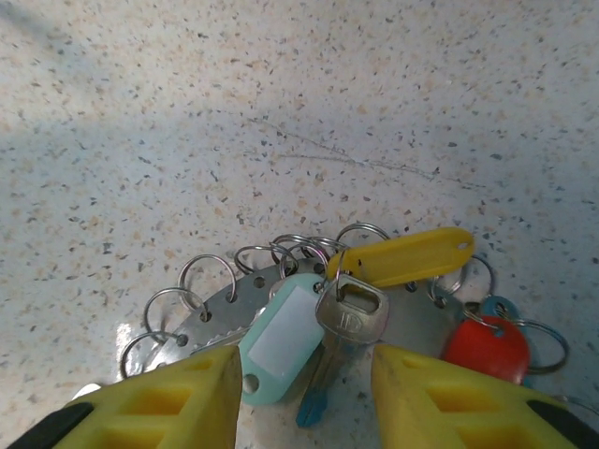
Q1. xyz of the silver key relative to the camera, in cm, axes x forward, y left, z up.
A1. (12.4, -1.7, -2.9)

